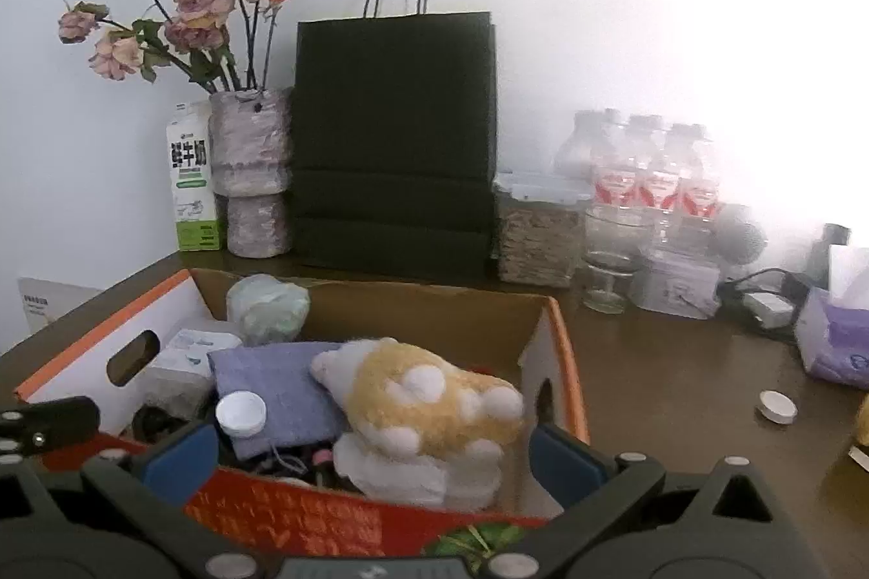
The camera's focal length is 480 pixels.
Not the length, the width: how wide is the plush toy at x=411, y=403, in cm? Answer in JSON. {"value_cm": 5.9}
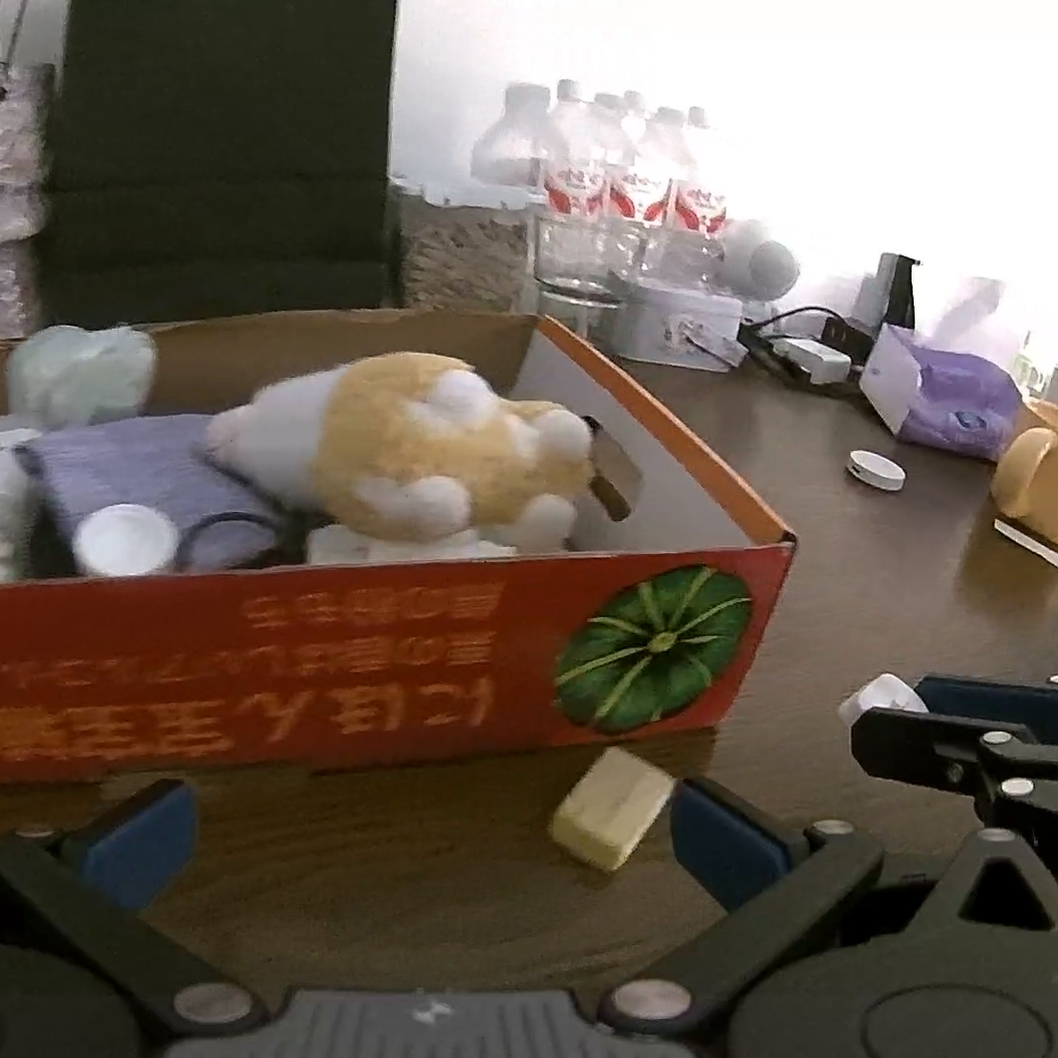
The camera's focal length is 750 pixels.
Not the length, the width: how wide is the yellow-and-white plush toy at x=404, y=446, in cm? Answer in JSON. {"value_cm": 5.8}
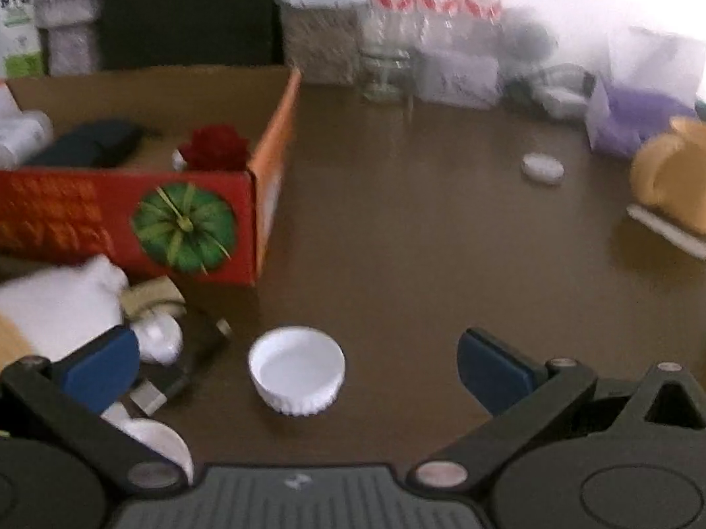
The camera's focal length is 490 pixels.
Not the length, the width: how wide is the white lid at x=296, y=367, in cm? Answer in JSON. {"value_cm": 4.2}
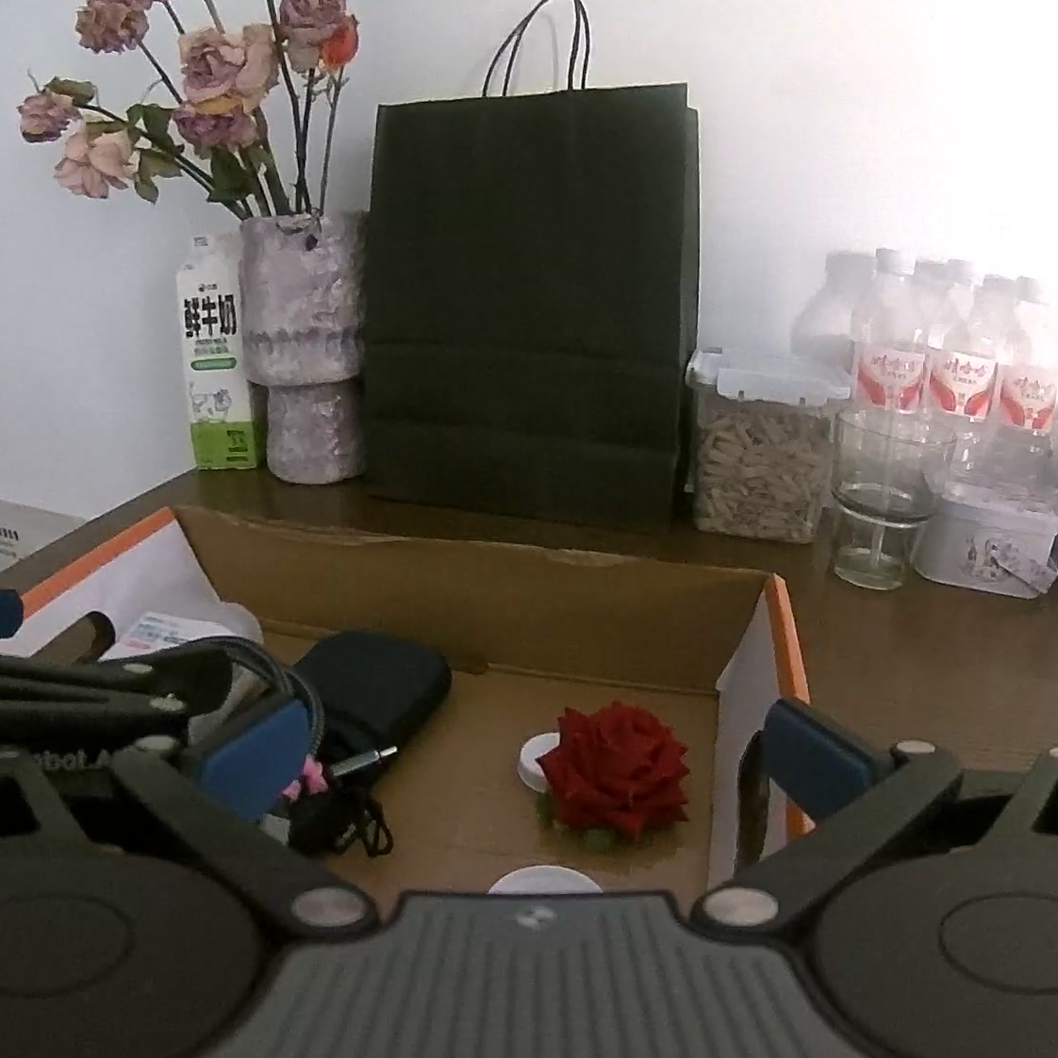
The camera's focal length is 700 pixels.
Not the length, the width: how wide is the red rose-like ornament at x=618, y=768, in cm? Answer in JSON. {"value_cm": 5.6}
